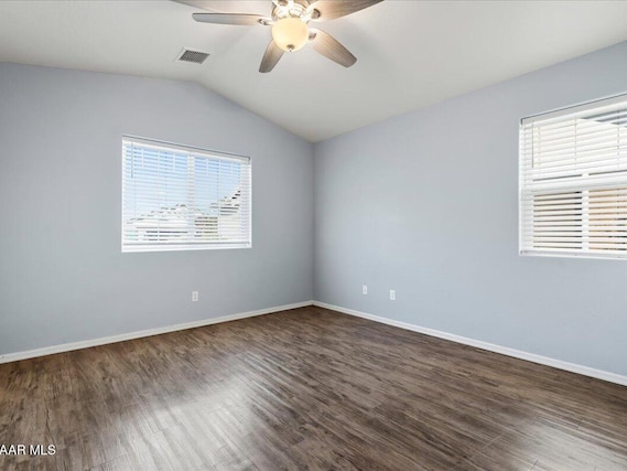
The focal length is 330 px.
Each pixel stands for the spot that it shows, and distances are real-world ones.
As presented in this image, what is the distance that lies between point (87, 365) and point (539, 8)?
4.70m

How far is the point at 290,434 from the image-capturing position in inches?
77.8

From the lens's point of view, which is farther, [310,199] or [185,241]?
[310,199]

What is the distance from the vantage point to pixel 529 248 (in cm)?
328

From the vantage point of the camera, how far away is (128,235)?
12.2 ft

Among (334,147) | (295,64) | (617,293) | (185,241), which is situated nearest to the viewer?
(617,293)

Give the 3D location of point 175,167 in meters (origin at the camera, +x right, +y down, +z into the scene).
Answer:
(-1.76, -0.87, 4.10)

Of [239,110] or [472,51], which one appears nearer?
[472,51]

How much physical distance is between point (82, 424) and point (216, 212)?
291cm

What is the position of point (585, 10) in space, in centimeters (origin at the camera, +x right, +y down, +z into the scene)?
(195, -161, 244)

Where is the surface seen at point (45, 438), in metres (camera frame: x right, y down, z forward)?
(-1.58, 1.20, 1.87)

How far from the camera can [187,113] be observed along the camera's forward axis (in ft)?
13.5

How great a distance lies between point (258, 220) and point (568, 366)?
3.82 metres

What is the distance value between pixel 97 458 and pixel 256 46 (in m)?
3.47

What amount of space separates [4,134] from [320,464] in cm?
389

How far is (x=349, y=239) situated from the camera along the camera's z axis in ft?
16.3

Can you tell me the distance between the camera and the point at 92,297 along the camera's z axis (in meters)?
3.43

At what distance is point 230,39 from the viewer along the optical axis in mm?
3108

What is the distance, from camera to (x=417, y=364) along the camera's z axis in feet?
10.1

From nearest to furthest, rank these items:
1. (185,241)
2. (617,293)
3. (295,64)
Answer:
(617,293) → (295,64) → (185,241)

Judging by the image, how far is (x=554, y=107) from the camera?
310 cm

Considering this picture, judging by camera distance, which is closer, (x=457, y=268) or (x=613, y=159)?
(x=613, y=159)

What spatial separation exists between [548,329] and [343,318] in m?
2.38
